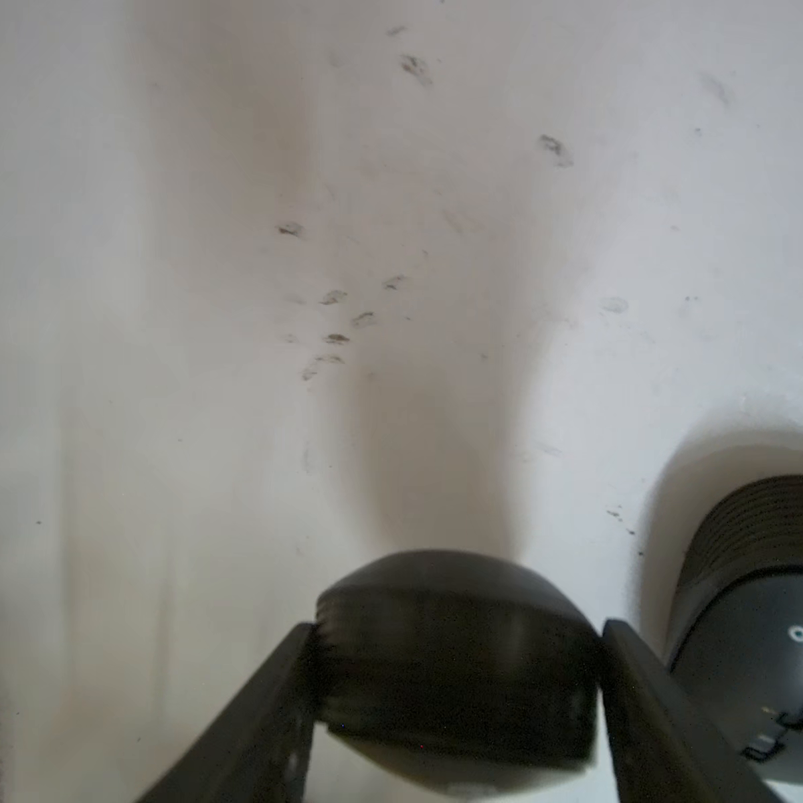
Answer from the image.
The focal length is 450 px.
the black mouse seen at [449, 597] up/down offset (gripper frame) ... 2.4 centimetres up
